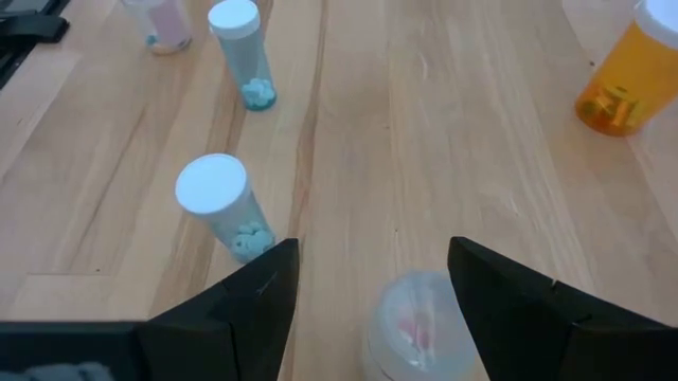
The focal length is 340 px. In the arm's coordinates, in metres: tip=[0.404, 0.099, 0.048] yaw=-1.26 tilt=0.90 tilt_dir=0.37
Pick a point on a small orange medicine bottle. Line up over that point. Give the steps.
Small orange medicine bottle: at (631, 89)
Going straight down, the gripper lands at: (371, 298)
Gap right in the picture ≈ 0.142 m
Gap up in the picture ≈ 0.100 m
Picture right, in the arm's axes = (cos(yaw), sin(yaw)) = (cos(-1.26), sin(-1.26)) = (0.306, -0.952)
Picture up, in the arm's axes = (-sin(yaw), cos(yaw)) = (0.952, 0.306)
Move = gap right × picture right + gap up × picture up = 0.142 × (0.306, -0.952) + 0.100 × (0.952, 0.306) = (0.139, -0.105) m
New position = tip + move = (0.404, 0.099) + (0.139, -0.105) = (0.543, -0.006) m
Length of the move = √(0.139² + (-0.105)²) = 0.174 m
Lined up already (within 0.02 m)? 0.174 ≥ 0.02, so no
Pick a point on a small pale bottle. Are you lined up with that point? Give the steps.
Small pale bottle: at (156, 25)
Going straight down, the gripper lands at: (371, 298)
Gap right in the picture ≈ -0.145 m
Gap up in the picture ≈ 0.183 m
Picture right, in the arm's axes = (cos(yaw), sin(yaw)) = (cos(-1.26), sin(-1.26)) = (0.306, -0.952)
Picture up, in the arm's axes = (-sin(yaw), cos(yaw)) = (0.952, 0.306)
Move = gap right × picture right + gap up × picture up = -0.145 × (0.306, -0.952) + 0.183 × (0.952, 0.306) = (0.130, 0.194) m
New position = tip + move = (0.404, 0.099) + (0.130, 0.194) = (0.534, 0.293) m
Length of the move = √(0.130² + 0.194²) = 0.234 m
Lined up (within 0.02 m)? 0.234 ≥ 0.02, so no
